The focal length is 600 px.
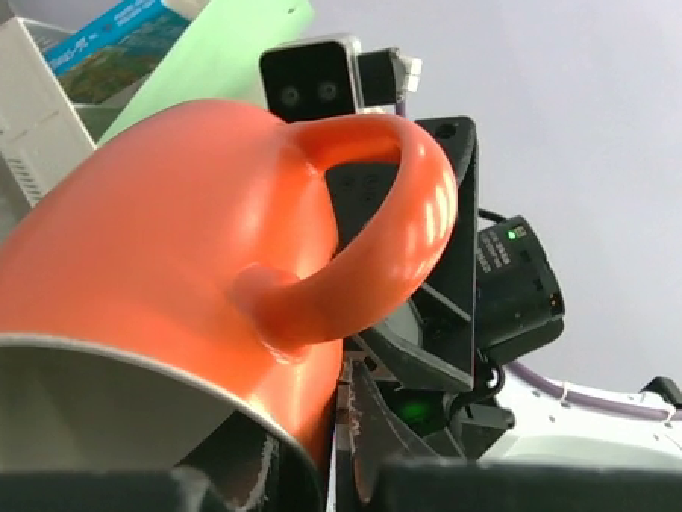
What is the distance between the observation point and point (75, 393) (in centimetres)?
14.7

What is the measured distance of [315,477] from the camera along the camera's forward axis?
0.339 feet

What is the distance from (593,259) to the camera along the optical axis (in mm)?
735

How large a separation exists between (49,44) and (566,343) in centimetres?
65.8

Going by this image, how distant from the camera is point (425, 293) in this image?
0.183 metres

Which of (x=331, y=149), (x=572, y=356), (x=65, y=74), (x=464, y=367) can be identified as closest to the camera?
(x=331, y=149)

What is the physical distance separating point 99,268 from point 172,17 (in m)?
0.496

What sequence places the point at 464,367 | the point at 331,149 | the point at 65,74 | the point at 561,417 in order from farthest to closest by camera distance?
the point at 65,74
the point at 561,417
the point at 464,367
the point at 331,149

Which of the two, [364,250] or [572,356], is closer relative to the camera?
[364,250]

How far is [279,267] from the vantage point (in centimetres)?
11.4

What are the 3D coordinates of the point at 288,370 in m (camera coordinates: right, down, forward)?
(-0.009, 0.020, 0.103)

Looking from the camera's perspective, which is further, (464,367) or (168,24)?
(168,24)

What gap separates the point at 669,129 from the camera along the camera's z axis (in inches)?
27.90

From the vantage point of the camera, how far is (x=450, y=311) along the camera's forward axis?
19.1 centimetres

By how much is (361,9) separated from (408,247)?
69.6cm

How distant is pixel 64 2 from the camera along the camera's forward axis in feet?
2.503

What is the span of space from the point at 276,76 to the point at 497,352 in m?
0.176

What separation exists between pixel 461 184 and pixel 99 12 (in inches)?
27.81

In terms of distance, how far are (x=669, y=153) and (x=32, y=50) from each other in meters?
0.681

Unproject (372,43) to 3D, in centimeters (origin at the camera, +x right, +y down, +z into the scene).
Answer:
(3.7, -25.4, 73.0)

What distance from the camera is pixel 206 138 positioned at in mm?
127

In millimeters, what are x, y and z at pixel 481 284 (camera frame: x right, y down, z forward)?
(66, 13, 280)

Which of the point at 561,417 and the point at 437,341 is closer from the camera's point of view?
the point at 437,341
